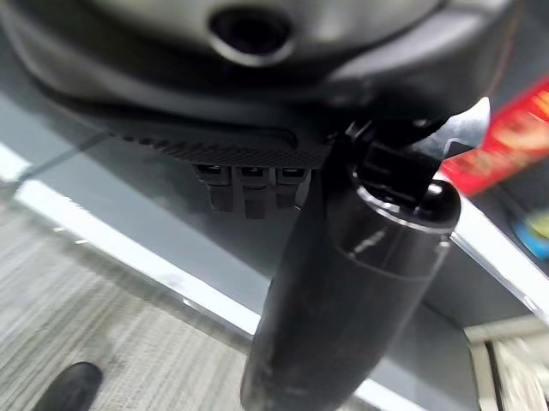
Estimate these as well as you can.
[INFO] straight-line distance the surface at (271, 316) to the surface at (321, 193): 40 millimetres
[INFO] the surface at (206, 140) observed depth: 63 millimetres
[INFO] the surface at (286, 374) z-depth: 75 millimetres
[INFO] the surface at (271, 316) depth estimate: 76 millimetres
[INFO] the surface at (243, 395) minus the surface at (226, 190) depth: -50 millimetres
